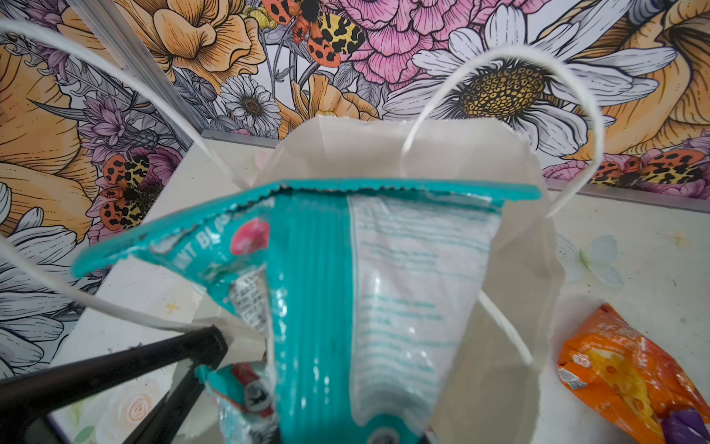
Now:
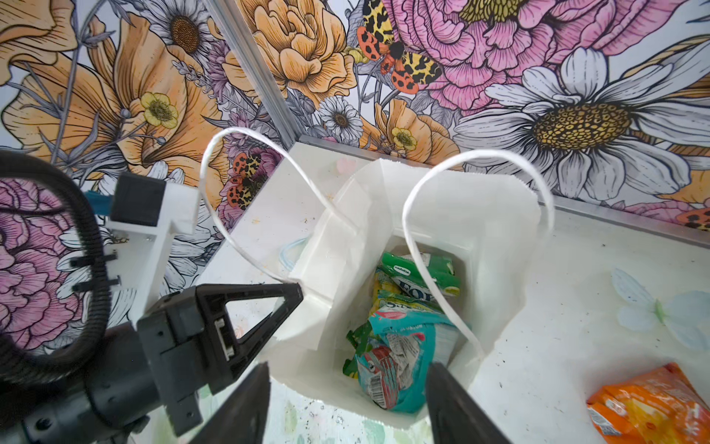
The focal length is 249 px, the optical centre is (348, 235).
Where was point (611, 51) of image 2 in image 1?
[529, 8]
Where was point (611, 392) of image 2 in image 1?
[574, 347]
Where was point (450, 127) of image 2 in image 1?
[379, 105]
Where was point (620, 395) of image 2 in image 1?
[582, 347]
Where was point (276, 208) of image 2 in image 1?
hidden
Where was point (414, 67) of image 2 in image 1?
[333, 32]
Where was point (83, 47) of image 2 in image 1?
out of view
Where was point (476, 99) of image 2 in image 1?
[404, 69]
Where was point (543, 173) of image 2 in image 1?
hidden
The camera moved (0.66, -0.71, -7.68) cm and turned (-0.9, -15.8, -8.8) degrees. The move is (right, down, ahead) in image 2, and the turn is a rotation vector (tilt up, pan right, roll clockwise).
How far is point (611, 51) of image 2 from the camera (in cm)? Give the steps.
In image 1: (529, 8)
Lens distortion: small, but non-square pixels can throw off triangulation
Depth by eye ≈ 28.2 cm
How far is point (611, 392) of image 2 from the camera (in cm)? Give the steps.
In image 1: (574, 347)
Lens distortion: small, but non-square pixels can throw off triangulation
Depth by eye ≈ 29.2 cm
